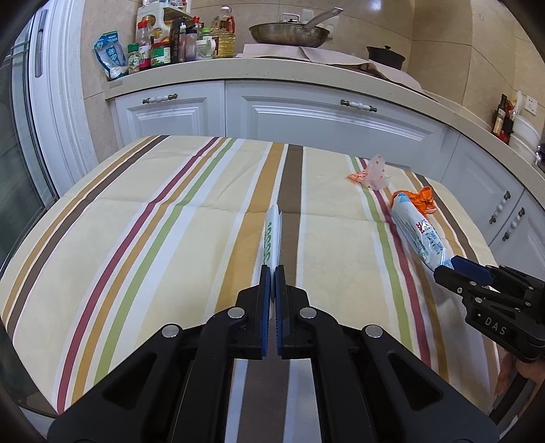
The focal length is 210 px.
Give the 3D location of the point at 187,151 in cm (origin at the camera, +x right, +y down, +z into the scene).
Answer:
(-16.5, -13.2, 36.3)

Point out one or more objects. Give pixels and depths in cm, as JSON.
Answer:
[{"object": "striped tablecloth", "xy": [143, 245], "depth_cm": 19.3}]

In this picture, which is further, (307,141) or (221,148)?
(307,141)

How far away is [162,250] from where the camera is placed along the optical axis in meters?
0.190

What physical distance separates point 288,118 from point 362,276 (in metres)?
0.519

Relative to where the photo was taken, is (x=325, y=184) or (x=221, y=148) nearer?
(x=325, y=184)

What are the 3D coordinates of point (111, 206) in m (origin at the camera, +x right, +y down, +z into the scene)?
(-0.230, -0.019, 0.233)

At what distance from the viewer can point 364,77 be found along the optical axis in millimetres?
451

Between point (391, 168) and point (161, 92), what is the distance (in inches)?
25.23

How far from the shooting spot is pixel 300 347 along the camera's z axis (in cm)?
6.6

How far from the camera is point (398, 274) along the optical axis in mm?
187

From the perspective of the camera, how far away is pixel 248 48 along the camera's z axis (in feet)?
1.757

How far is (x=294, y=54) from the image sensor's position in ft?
1.740

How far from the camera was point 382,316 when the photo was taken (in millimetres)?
153

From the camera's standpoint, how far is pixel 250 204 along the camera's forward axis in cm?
25.3

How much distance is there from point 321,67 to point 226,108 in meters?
0.294

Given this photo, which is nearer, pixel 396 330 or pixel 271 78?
pixel 396 330

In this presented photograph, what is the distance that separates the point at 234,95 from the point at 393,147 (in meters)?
0.544
